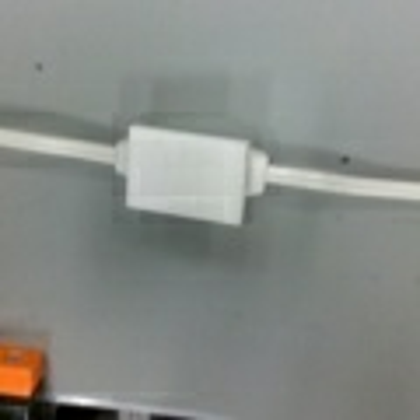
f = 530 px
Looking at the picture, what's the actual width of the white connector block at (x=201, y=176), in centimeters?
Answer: About 3.0 centimeters
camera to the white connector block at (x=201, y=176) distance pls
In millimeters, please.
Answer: About 190 millimeters
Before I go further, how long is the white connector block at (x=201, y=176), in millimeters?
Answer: About 46 millimeters
